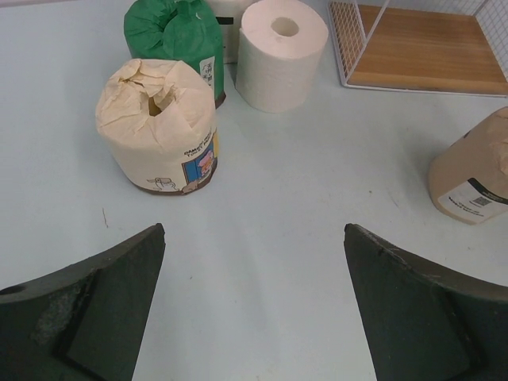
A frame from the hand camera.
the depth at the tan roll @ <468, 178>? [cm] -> 36.1
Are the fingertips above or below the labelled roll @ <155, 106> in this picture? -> below
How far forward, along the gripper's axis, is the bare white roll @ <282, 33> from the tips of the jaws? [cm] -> 33.1
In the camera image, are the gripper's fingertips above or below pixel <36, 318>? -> above
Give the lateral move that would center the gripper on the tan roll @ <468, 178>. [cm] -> right by 25.1
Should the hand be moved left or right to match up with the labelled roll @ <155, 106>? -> left
